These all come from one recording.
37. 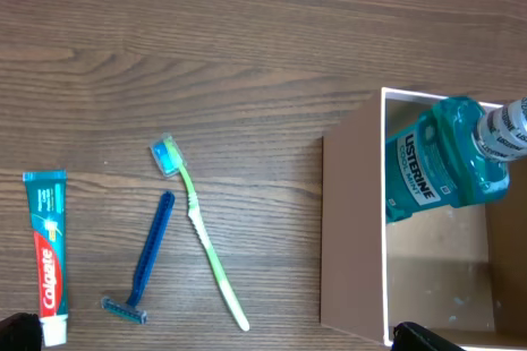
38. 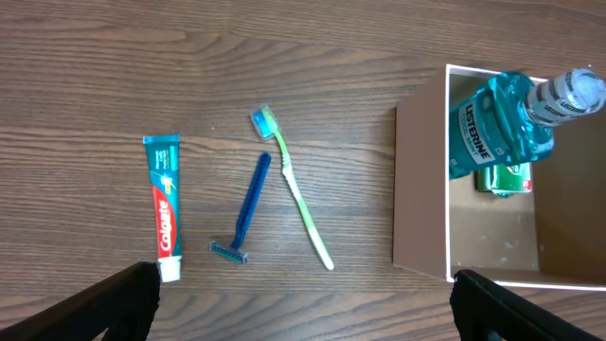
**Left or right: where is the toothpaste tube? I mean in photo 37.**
left

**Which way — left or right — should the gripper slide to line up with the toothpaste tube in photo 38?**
left

